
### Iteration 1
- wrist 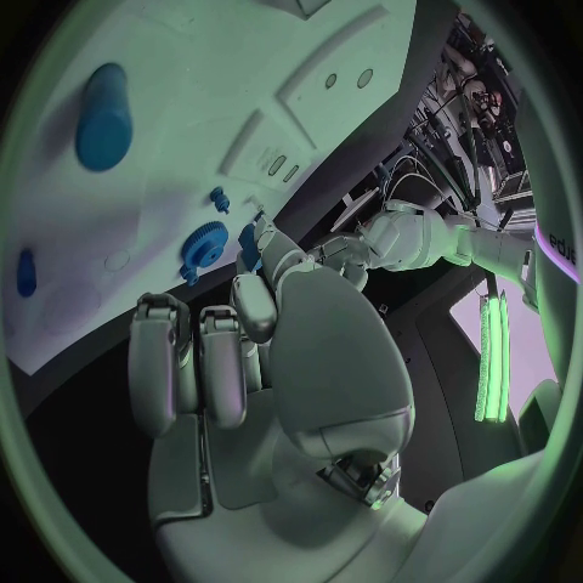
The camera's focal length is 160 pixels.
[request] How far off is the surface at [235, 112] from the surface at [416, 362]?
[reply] The distance is about 2.30 m.
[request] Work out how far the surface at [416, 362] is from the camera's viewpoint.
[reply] I'd estimate 1.53 m.

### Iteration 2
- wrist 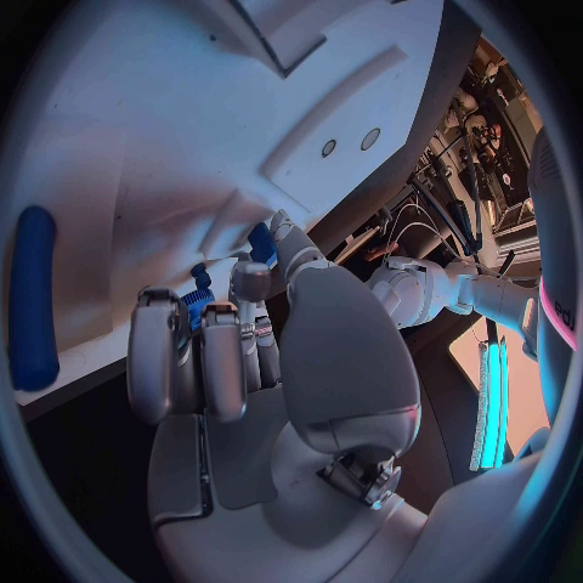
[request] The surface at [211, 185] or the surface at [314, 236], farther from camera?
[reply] The surface at [314, 236] is the farther one.
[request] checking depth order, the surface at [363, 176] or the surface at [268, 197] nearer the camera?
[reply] The closer one is the surface at [268, 197].
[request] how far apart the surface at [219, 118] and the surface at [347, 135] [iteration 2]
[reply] Around 0.09 m.

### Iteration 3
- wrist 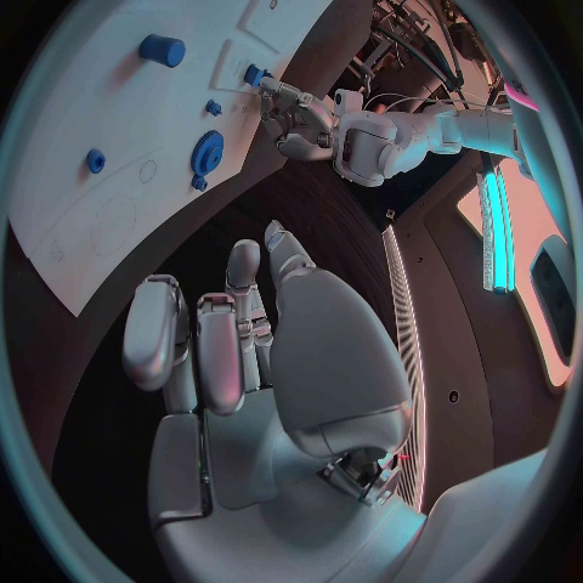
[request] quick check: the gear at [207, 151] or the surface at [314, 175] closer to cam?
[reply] Looks like the gear at [207, 151].
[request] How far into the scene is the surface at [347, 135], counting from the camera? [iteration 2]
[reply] Close to 0.09 m.
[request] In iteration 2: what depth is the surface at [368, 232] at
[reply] It's 1.35 m away.
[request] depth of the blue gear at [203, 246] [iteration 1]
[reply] About 0.16 m.
